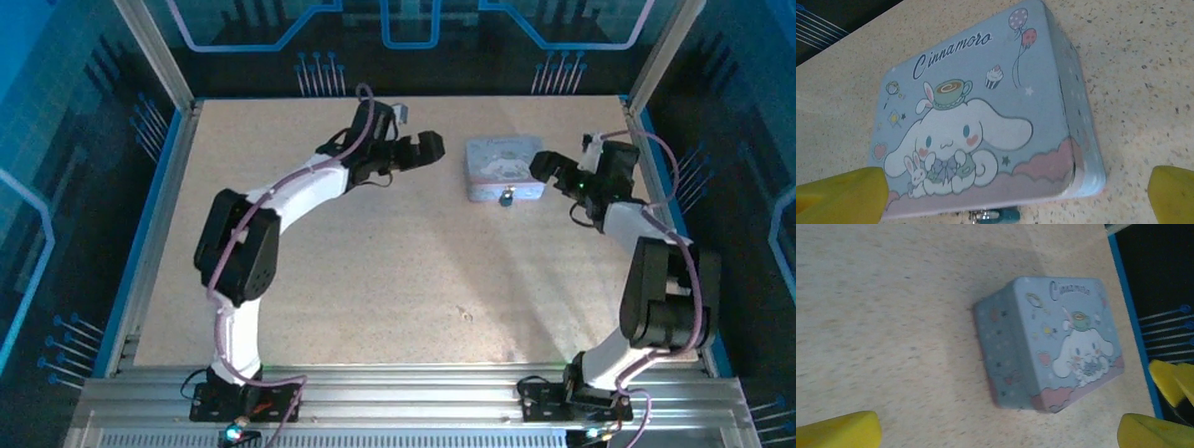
How deep is the tiny padlock at (x=995, y=216) relative to the fingertips, in the gripper's pointing direction?
A. 57 millimetres B. 14 millimetres C. 28 millimetres
-> A
am I lined up on the lavender cartoon-printed tin at (x=978, y=119) to within 20 millimetres
A. Yes B. No
-> B
On which side, left or right, of the fingers is the tiny padlock at (x=995, y=216)?
A. right B. left
-> B
In the wrist image, what vertical offset does the tiny padlock at (x=995, y=216) have from the end effector's pointing axis?
A. 97 millimetres up B. 97 millimetres down
-> B
How far should the end effector advance along its axis to be level with the lavender cartoon-printed tin at (x=978, y=119)?
A. 72 millimetres B. 147 millimetres
-> A
